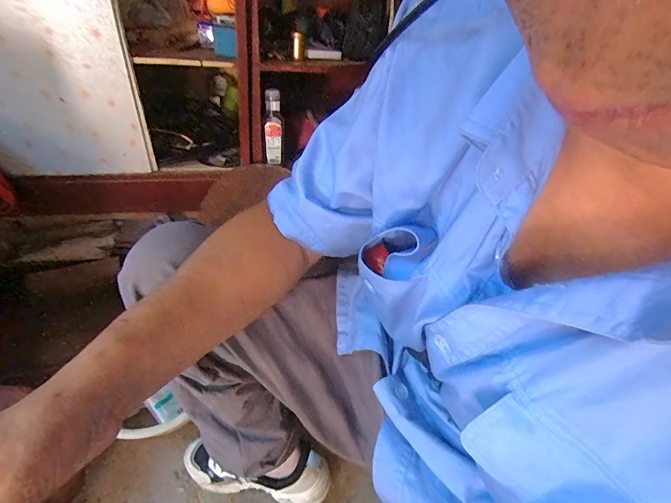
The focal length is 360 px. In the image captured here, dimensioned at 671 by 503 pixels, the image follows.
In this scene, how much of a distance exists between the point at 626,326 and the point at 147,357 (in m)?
0.287

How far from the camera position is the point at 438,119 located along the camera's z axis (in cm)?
24.7

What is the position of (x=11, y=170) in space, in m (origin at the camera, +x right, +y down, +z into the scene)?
(-0.733, -0.185, 0.819)

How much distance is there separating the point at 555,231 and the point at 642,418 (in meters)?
0.099

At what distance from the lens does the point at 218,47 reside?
3.028 ft

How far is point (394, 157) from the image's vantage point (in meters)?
0.275

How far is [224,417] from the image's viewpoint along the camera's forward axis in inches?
19.58

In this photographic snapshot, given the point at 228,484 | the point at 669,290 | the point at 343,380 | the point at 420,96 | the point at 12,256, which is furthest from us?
the point at 12,256

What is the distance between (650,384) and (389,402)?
0.700 ft

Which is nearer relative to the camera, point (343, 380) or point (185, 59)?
point (343, 380)

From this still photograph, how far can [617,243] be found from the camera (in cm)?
18.2

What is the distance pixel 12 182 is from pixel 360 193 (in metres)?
0.933

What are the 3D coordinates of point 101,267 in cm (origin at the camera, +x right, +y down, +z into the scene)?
(-59.1, 4.0, 91.3)

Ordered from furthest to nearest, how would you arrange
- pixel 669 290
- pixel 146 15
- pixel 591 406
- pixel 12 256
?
pixel 146 15 → pixel 12 256 → pixel 591 406 → pixel 669 290

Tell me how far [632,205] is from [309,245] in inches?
10.37

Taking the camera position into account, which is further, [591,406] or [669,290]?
[591,406]

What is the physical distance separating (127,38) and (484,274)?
996mm

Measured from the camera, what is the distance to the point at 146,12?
0.982m

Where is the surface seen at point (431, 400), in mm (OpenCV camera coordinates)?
(87, 136, 330)

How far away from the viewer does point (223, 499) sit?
2.202 ft

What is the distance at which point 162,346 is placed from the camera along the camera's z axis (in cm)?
27.5

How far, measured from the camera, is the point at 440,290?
269 millimetres

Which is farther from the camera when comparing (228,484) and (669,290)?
(228,484)
